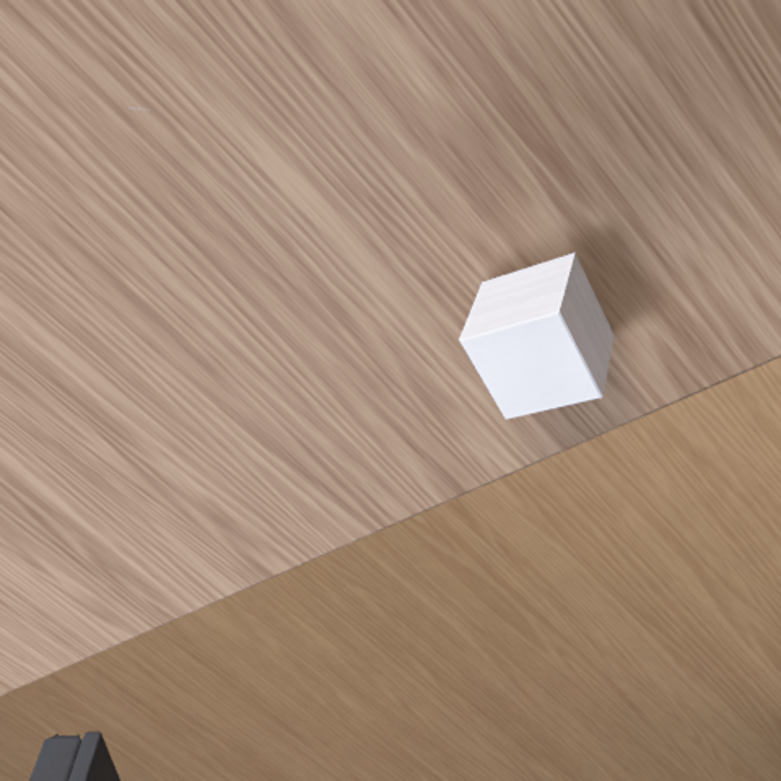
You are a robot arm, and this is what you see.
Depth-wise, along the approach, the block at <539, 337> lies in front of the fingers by 74 mm.
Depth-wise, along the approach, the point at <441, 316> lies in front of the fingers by 102 mm.
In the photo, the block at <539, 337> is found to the right of the gripper.
